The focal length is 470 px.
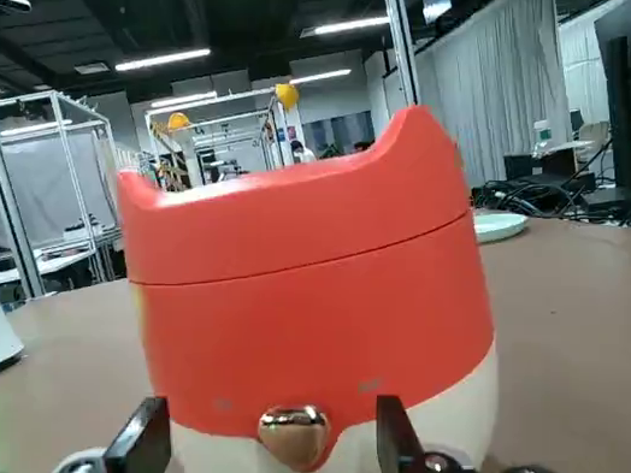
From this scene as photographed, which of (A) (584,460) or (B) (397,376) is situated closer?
(B) (397,376)

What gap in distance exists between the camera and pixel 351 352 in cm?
17.0

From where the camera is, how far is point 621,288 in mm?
485

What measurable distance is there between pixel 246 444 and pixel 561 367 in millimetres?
275

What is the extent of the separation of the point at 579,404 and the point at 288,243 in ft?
0.816

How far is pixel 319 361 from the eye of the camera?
0.554ft

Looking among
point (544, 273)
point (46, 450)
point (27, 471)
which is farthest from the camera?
point (544, 273)

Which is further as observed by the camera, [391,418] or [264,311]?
[264,311]

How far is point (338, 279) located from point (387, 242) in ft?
0.073

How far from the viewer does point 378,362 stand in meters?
0.172

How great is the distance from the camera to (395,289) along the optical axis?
17.3 cm

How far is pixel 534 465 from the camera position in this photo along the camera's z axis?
0.836 ft

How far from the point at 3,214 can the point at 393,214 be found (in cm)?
130.5

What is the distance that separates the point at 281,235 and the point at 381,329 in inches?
1.99

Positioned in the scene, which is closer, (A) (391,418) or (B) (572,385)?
(A) (391,418)

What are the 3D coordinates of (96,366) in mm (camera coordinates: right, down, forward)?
(-272, 162, 566)

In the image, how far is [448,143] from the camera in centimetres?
20.1

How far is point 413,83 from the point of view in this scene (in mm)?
1318

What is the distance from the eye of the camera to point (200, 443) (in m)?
0.190

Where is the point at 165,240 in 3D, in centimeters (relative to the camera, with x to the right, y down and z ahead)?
(-5.8, 0.1, 17.8)

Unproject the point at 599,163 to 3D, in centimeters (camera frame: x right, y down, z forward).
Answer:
(66.1, -17.1, 110.4)

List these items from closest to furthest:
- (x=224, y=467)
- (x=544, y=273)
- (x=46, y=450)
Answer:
(x=224, y=467) < (x=46, y=450) < (x=544, y=273)

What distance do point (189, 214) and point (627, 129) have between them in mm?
1102
